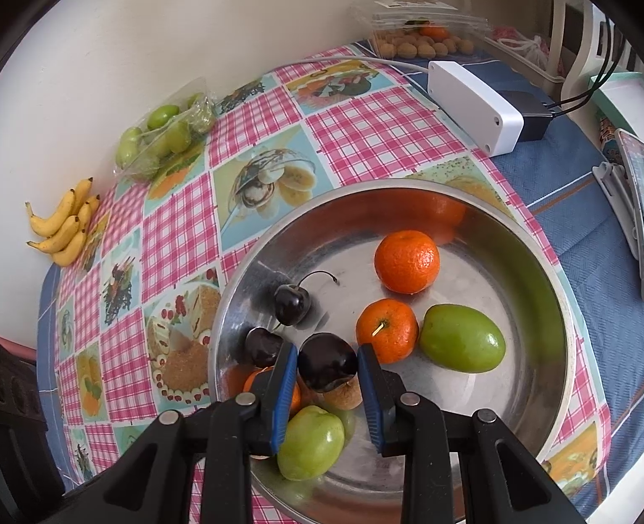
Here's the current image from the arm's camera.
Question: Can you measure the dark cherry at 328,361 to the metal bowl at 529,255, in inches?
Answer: Roughly 5.3 inches.

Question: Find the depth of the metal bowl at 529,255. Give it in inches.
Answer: Roughly 4.7 inches.

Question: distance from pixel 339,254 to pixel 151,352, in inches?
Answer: Roughly 8.5 inches.

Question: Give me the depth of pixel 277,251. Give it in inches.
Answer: Roughly 7.0 inches.

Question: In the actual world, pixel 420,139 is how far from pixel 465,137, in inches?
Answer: Roughly 1.8 inches.

